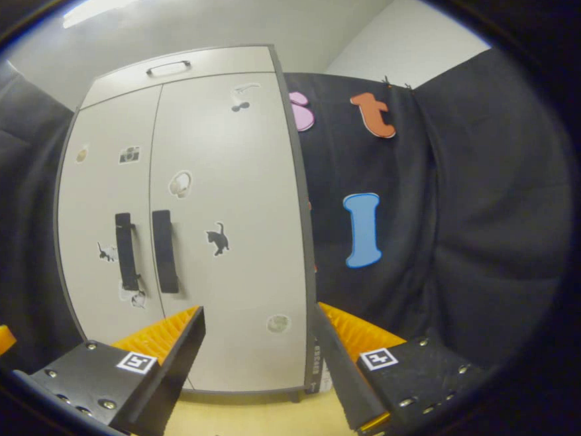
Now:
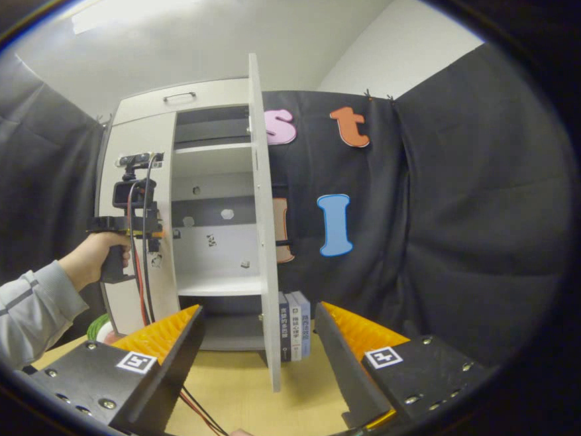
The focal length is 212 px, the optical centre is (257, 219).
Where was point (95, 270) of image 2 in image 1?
moved
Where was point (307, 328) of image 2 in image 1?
hidden
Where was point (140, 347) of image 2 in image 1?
on the gripper
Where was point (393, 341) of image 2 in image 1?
on the gripper
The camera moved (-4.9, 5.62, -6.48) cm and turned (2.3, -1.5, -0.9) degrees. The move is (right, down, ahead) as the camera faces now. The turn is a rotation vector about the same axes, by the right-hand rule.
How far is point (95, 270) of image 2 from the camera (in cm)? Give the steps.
In image 1: it moved, so can't triangulate
Depth by eye ≈ 24.4 cm
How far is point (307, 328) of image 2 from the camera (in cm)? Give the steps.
In image 1: hidden, so can't triangulate
Depth by eye ≈ 62.4 cm
